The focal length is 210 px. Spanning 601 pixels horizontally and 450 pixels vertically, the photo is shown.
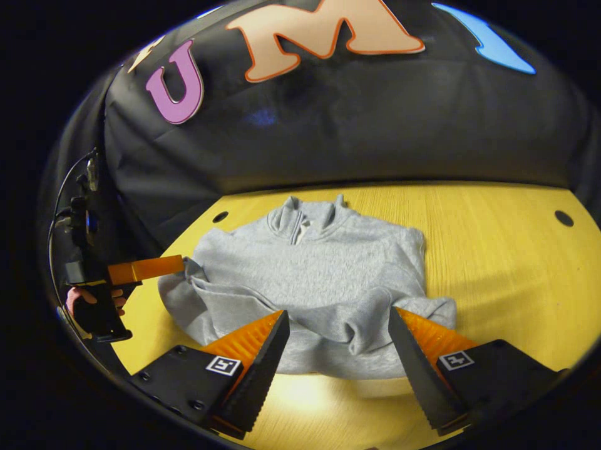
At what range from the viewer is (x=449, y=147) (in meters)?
0.281

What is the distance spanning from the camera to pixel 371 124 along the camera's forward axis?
32.2cm

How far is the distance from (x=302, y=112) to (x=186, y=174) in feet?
1.476

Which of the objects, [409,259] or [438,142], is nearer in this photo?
[409,259]

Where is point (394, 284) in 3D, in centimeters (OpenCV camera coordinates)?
(9.2, 6.8, 17.6)

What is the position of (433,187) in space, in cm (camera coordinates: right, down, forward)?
(26.2, -8.9, 33.1)

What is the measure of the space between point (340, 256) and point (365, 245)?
0.122 feet

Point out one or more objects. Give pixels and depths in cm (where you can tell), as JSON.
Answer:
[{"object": "bunched sleeve cuff", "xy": [369, 325]}, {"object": "bare table", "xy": [499, 262], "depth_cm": 15.3}, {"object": "garment", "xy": [317, 275], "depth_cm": 23.2}]

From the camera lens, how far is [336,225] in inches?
11.74

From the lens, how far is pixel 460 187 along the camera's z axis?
30.0 cm

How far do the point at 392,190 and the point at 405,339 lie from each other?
0.345 m

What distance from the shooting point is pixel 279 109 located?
0.364 metres

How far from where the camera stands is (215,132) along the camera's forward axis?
0.454 metres

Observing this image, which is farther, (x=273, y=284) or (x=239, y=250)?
(x=239, y=250)

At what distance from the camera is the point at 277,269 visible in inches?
10.65

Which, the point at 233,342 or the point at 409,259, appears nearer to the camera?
the point at 233,342

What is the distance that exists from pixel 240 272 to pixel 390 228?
0.763 ft

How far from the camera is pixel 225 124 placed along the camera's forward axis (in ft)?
1.407
